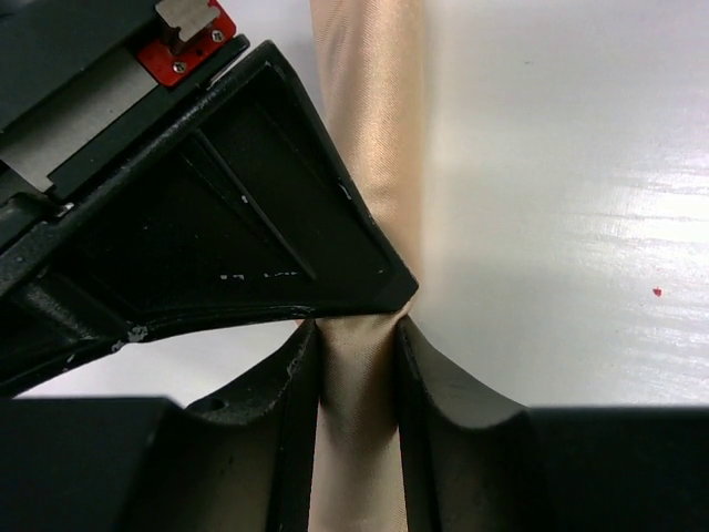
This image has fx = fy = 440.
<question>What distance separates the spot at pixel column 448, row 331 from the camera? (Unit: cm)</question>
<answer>14.6</answer>
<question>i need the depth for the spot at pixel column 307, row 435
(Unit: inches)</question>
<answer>3.7</answer>
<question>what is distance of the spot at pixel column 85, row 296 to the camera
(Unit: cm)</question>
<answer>7.8</answer>
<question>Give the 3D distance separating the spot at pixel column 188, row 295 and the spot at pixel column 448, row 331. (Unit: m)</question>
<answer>0.086</answer>
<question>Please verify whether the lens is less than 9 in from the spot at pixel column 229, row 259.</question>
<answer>Yes.</answer>
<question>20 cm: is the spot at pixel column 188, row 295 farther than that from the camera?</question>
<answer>No.</answer>
